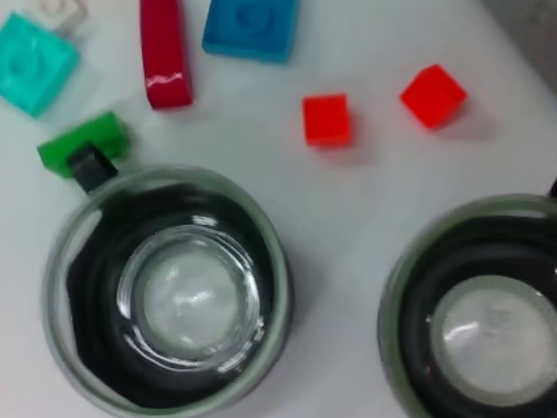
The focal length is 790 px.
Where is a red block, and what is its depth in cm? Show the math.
Pixel: (168, 88)
Endpoints: (143, 49), (184, 43)
Size in pixels = √((184 − 143)² + (49 − 43)²) = 41 px
Physical size ≈ 1.6 cm
Depth = focal length × physical size ÷ size in pixels = 790 × 1.6 ÷ 41 = 30.8 cm
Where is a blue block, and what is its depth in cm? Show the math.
Pixel: (250, 24)
Endpoints: (210, 8), (294, 21)
Size in pixels = √((294 − 210)² + (21 − 8)²) = 85 px
Physical size ≈ 3.2 cm
Depth = focal length × physical size ÷ size in pixels = 790 × 3.2 ÷ 85 = 29.7 cm
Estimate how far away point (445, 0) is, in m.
0.293
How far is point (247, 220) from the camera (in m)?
0.247
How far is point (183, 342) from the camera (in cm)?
26.8
